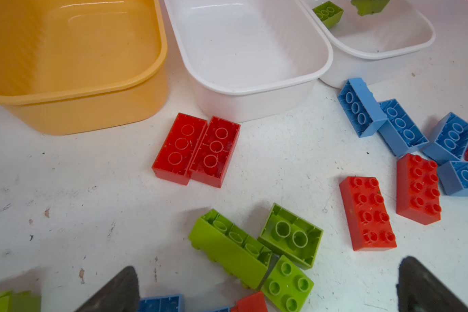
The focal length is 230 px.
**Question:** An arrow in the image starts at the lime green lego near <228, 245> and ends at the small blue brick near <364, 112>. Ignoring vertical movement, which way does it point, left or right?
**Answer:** right

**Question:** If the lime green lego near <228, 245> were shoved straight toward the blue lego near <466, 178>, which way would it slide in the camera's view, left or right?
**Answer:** right

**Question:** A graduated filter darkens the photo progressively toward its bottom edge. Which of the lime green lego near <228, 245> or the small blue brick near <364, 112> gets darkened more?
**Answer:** the lime green lego

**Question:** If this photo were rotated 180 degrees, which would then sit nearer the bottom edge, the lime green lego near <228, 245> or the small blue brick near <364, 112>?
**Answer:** the small blue brick

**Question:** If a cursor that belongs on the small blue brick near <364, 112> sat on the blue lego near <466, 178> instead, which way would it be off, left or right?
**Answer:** right

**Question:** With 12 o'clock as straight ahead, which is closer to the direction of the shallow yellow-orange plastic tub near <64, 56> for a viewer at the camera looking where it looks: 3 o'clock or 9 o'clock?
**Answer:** 9 o'clock

